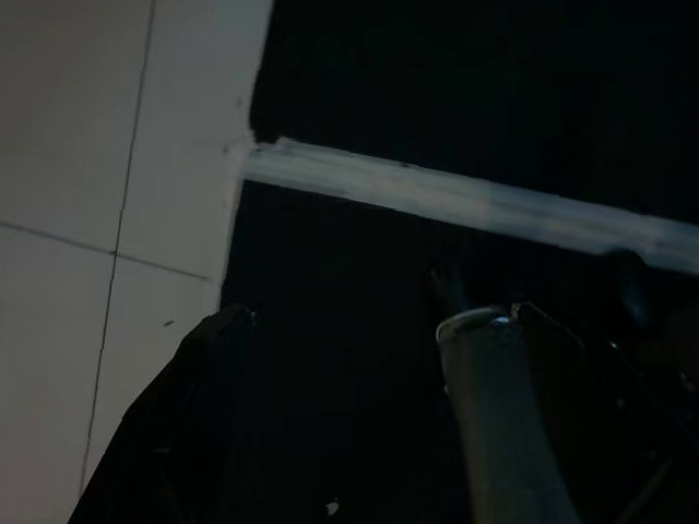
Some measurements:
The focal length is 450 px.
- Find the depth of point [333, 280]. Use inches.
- 26.0 inches
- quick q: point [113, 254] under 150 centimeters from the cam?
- Yes
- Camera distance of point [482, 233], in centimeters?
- 63.6 centimeters
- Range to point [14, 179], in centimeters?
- 83.1 centimeters
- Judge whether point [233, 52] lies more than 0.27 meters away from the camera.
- Yes
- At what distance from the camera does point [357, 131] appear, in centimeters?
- 64.4 centimeters
